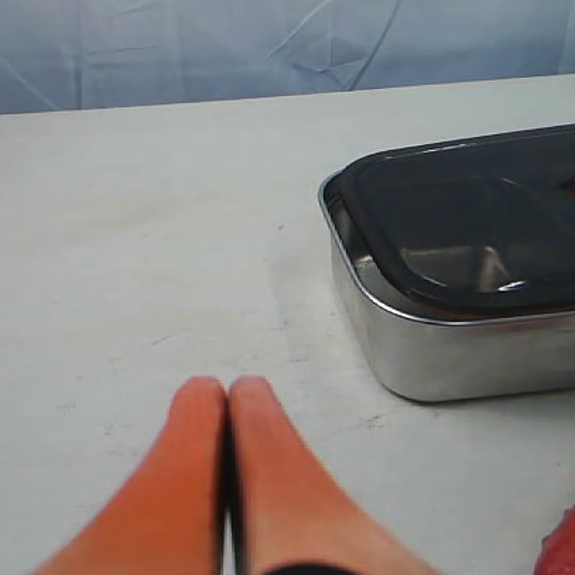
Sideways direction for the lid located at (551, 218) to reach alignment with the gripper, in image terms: left.
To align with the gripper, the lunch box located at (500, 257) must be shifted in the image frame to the left.
